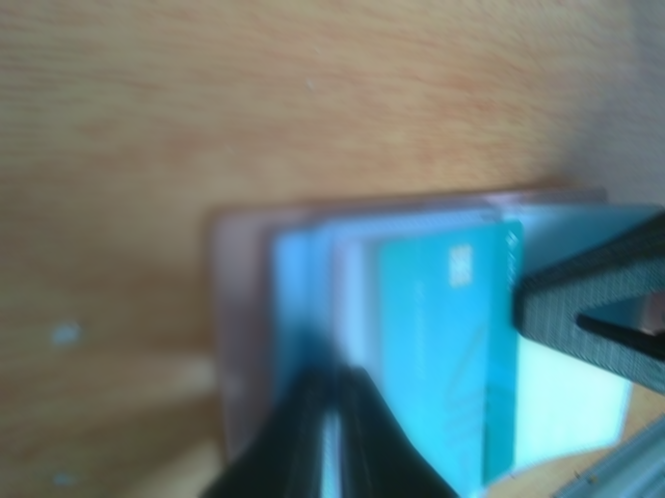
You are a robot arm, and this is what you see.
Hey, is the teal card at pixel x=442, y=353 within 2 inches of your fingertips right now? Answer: yes
